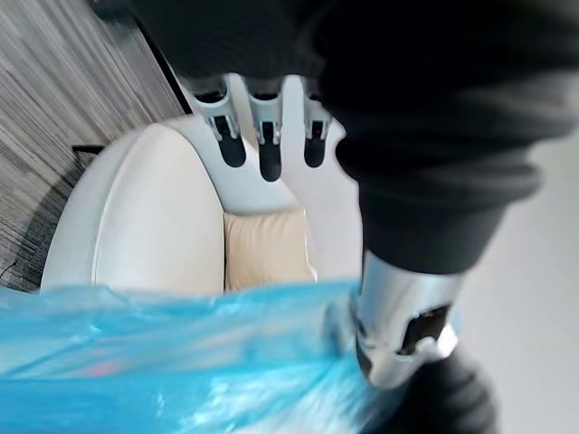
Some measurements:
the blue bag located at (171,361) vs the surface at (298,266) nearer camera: The blue bag located at (171,361).
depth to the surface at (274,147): 16.2 cm.
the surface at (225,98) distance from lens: 11.0 cm.
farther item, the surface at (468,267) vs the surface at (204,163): The surface at (204,163).
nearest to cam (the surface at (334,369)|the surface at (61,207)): The surface at (334,369).
